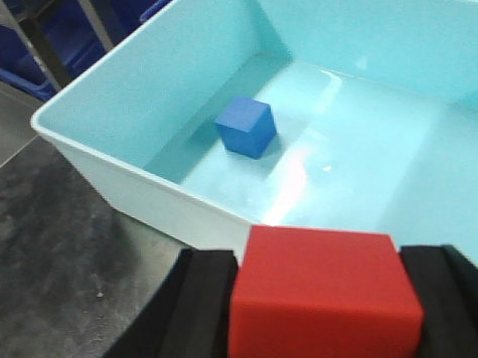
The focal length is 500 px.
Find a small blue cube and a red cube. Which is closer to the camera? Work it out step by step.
Small blue cube: pixel (245, 124), depth ≈ 40.2 cm
Red cube: pixel (327, 315), depth ≈ 8.7 cm
Comparison: 8.7 < 40.2
Closer to the camera: red cube
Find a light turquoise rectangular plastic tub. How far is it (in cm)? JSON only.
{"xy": [428, 107], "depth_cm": 43.4}
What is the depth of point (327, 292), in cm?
9.1
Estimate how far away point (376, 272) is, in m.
0.10
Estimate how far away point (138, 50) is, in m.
0.40
